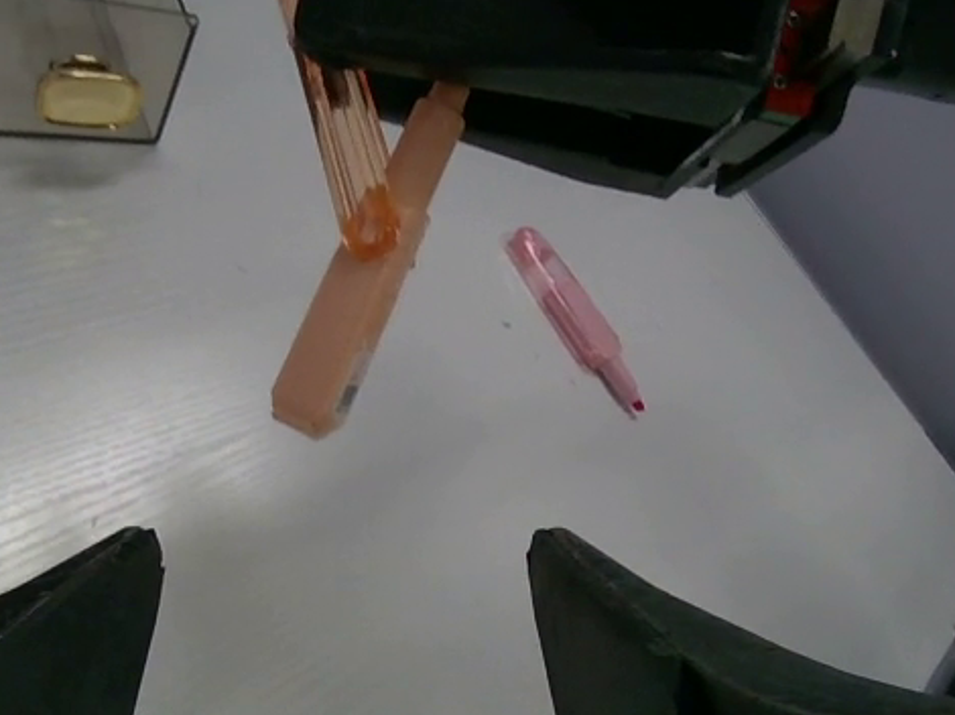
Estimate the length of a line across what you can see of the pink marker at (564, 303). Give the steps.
Physical span ≈ 11.7 cm
Opposite edges: (514, 232), (641, 411)
Apparent span = sqrt((641 - 514)^2 + (411 - 232)^2) = 219 px
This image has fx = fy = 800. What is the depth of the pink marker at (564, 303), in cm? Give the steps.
Distance = focal length * physical span / apparent span = 800 * 11.7 / 219 = 42.7 cm
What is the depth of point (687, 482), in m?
0.410
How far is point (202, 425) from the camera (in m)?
0.298
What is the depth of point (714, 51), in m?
0.124
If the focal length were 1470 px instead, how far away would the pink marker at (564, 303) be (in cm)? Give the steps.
Distance = focal length * physical span / apparent span = 1470 * 11.7 / 219 = 78.5 cm
